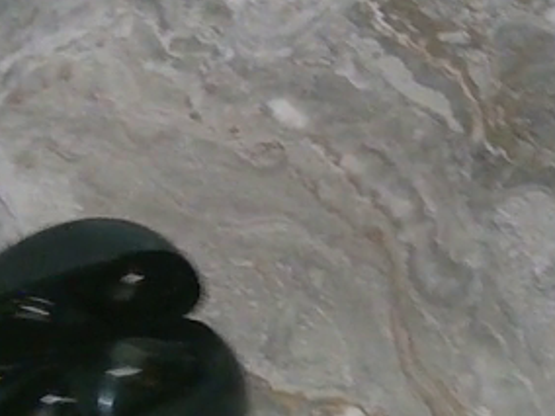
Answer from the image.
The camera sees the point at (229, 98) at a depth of 45cm.
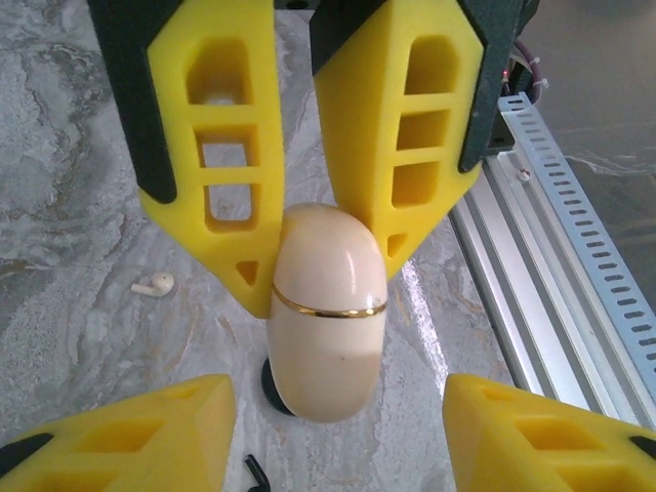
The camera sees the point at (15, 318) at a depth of 28cm.
